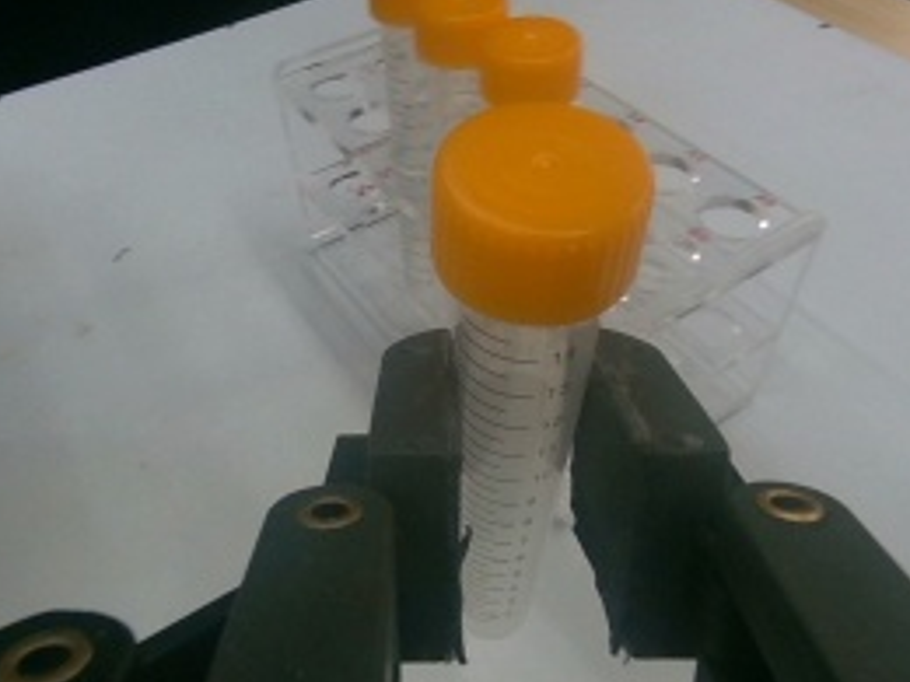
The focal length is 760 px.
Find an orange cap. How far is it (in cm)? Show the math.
Position in the image: (540, 187)
Edge pixels: (435, 213), (649, 213)
Size in pixels = 649 - 435 = 214 px
Physical size ≈ 1.8 cm
Depth = focal length * physical size / size in pixels = 760 * 1.8 / 214 = 6.4 cm
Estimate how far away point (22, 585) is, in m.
0.21
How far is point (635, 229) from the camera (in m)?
0.06
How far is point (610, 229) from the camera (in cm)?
6.0
